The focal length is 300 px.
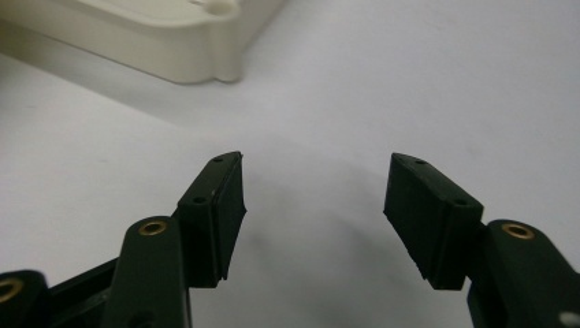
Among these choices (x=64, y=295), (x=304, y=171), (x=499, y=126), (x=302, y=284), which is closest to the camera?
(x=64, y=295)

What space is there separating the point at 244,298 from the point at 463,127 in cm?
13.2

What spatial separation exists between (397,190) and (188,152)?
0.295 feet

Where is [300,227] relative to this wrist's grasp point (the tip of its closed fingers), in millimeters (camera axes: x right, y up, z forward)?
(-4, -17, 5)

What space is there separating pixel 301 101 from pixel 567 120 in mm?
142

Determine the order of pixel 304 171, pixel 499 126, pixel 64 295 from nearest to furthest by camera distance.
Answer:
pixel 64 295, pixel 304 171, pixel 499 126

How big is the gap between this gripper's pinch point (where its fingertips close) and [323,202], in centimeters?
1.5

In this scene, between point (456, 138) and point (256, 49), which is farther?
point (256, 49)

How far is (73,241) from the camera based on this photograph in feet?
0.361

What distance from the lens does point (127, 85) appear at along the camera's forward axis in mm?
153

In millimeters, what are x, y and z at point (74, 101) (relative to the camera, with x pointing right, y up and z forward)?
(-106, 31, 146)

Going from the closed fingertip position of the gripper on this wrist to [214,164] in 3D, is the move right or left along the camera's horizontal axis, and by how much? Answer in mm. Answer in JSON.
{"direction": "left", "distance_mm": 31}

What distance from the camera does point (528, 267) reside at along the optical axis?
0.057m

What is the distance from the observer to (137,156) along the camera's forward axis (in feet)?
0.429

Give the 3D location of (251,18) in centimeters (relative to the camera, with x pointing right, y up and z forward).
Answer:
(-2.0, 7.9, 15.9)

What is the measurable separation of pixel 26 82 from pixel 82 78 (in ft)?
0.086

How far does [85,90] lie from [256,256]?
0.122 metres

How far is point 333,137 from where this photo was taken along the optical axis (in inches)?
5.60

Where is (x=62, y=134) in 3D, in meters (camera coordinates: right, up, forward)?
(-0.104, 0.014, 0.135)

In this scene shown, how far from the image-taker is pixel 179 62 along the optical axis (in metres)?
0.141

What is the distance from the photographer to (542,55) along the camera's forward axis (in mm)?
186

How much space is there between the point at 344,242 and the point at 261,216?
1.33 inches

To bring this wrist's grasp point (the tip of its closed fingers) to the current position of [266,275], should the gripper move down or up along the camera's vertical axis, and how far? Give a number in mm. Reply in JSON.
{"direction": "down", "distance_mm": 32}

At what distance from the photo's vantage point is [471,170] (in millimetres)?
137

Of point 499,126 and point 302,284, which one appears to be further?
point 499,126

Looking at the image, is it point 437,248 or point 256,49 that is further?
point 256,49

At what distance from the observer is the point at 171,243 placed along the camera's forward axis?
6.0 centimetres
